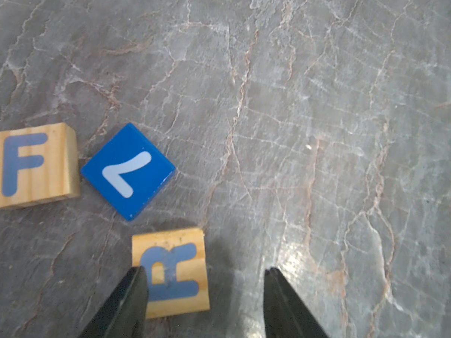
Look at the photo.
Put a dot at the midpoint of the block @ (34, 155) and the blue cube @ (129, 170): is the block @ (34, 155) to the dot's left or right?
Answer:
Left
Suppose the robot spins its wrist half a turn around the camera's viewing axis. Would the block @ (34, 155) then appear left or right of the blue cube @ (129, 170)?
Answer:
Right
